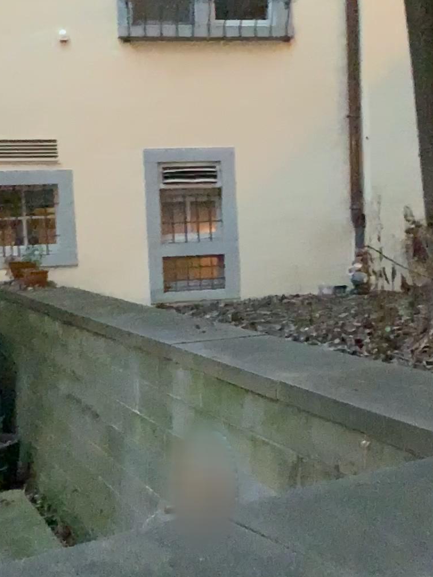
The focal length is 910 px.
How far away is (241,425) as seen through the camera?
10.6ft

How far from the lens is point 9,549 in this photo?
15.5 feet

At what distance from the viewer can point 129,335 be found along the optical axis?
14.1 feet

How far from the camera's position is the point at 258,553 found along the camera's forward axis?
4.71 ft

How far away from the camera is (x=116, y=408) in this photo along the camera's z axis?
4.47 m

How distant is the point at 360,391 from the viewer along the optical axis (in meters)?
2.70

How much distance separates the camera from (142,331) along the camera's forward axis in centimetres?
421

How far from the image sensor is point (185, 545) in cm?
149

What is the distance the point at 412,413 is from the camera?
8.01ft
